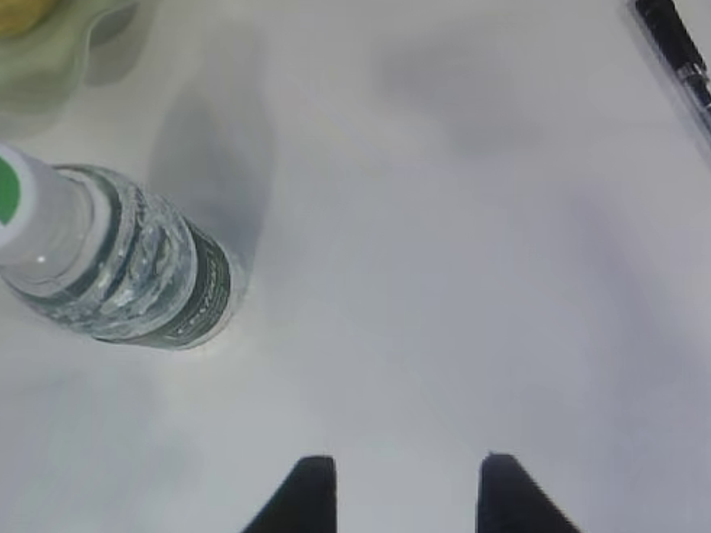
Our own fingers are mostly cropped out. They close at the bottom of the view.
The gap from the gripper tips to the pen near (663, 35) is around 334 mm.
Judging by eye, the bottle near (94, 249) is 231 mm from the camera.
The lateral shift required before the jaws line up with the bottle near (94, 249) is 99 mm to the left.
To aim directly at the bottle near (94, 249), the end effector must shift, in its own camera frame, up.
